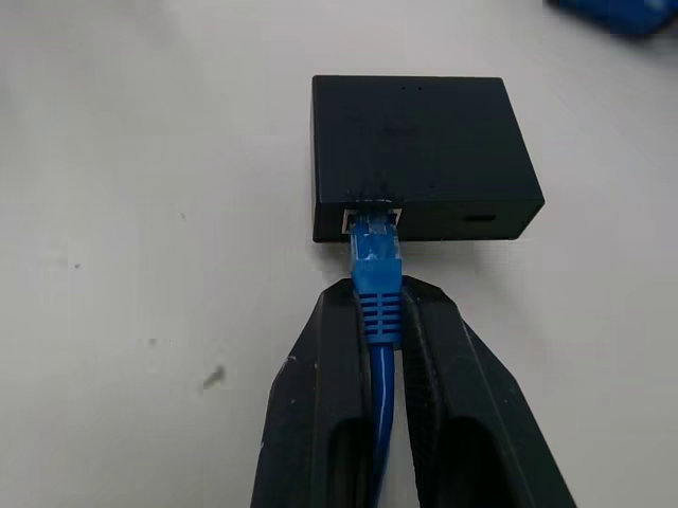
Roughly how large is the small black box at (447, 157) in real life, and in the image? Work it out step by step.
Physical size ≈ 5.2 cm
Endpoints: (314, 159), (528, 156)
Size in pixels = √((528 - 314)² + (159 - 156)²) = 214 px
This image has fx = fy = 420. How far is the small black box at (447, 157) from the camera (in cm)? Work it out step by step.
Depth = focal length × physical size / size in pixels = 420 × 5.2 / 214 = 10.2 cm
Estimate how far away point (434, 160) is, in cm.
9.8
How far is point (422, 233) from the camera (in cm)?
10.4
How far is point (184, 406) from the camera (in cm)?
10.3
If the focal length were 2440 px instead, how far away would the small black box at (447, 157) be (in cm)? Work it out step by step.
Depth = focal length × physical size / size in pixels = 2440 × 5.2 / 214 = 59.3 cm
